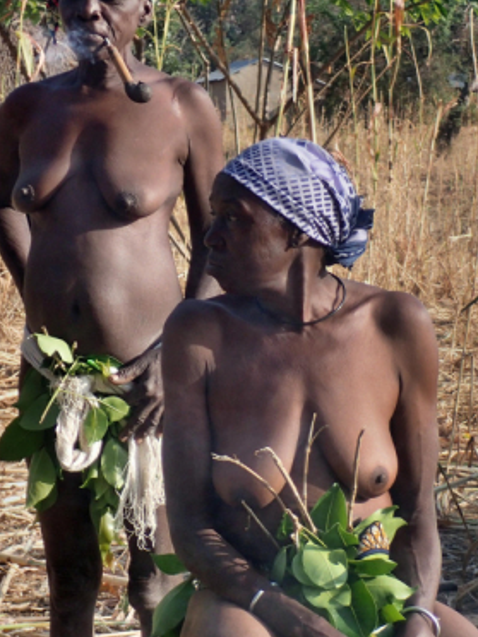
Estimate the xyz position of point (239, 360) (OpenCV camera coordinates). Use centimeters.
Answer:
(0, 7, 177)

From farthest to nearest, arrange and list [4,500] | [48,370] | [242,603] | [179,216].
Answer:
[179,216] → [4,500] → [48,370] → [242,603]

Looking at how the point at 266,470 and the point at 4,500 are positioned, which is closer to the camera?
the point at 266,470

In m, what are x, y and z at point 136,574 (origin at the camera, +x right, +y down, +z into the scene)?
(-0.23, 0.57, 2.28)

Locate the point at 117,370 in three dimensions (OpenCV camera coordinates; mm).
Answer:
(-259, 111, 2209)

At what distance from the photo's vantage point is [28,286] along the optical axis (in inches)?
90.5

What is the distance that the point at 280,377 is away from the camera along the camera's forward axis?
69.4 inches

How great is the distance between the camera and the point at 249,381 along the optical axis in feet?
5.78

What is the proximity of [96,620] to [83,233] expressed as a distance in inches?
57.8

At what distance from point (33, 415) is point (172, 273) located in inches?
17.4

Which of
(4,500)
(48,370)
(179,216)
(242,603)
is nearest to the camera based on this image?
(242,603)

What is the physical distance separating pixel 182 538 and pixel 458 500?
2.35 meters

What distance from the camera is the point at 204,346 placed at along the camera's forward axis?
1.76 metres

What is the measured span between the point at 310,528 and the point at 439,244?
5444 mm

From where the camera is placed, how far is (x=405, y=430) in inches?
71.3

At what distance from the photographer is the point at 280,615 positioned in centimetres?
156

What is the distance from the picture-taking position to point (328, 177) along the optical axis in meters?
1.77

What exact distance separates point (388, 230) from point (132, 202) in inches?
139

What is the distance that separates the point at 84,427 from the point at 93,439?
0.03 m

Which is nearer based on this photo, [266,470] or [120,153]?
[266,470]

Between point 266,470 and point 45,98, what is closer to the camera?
point 266,470

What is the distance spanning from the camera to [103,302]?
224cm

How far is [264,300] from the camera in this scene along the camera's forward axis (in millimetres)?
1812
